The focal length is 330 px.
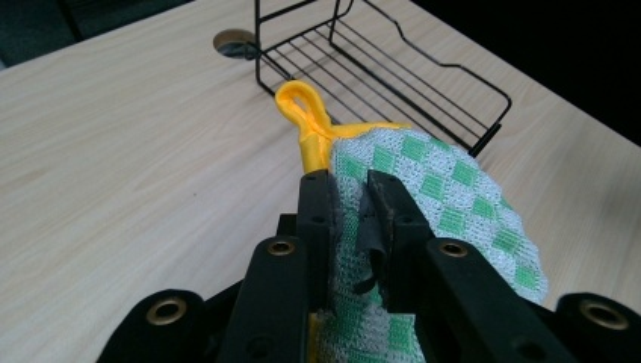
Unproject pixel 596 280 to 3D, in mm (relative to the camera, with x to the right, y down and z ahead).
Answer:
(229, 82, 270)

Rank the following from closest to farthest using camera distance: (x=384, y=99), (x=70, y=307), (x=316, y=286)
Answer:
1. (x=316, y=286)
2. (x=70, y=307)
3. (x=384, y=99)

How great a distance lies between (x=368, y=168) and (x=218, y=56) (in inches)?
10.71

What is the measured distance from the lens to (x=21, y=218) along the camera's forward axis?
218mm

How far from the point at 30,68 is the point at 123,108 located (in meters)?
0.090

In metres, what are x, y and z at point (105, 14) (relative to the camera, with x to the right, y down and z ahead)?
(-0.761, -0.591, 1.148)

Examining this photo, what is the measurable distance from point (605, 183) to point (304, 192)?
0.378 meters

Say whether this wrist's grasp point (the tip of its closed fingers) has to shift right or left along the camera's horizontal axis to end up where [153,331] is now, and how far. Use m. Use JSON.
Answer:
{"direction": "left", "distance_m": 0.038}

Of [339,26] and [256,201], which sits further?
[339,26]

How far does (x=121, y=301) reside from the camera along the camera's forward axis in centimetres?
20.2

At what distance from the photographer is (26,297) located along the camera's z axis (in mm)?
195

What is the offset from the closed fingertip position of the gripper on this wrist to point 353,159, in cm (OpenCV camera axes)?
(0.2, -1.5, 0.3)

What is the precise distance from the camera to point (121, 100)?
28.1 centimetres

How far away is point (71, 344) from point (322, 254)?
0.195 metres

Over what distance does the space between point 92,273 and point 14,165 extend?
10.7 centimetres

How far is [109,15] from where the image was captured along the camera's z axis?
45.23 inches

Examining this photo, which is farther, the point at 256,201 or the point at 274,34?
the point at 274,34

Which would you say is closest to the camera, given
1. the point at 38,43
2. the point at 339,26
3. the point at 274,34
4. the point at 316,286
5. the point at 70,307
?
the point at 316,286

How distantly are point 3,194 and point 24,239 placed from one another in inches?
1.61

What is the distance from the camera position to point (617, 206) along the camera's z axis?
0.318 metres

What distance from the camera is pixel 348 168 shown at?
115 millimetres

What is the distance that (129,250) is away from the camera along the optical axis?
0.219 m

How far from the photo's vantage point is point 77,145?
0.252 metres

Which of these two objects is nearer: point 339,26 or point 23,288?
point 23,288

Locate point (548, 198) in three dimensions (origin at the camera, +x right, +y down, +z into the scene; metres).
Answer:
(0.215, 0.016, 0.307)

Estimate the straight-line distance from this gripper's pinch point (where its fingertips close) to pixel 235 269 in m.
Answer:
0.140

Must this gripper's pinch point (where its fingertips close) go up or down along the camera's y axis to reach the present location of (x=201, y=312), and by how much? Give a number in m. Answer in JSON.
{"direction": "down", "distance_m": 0.017}
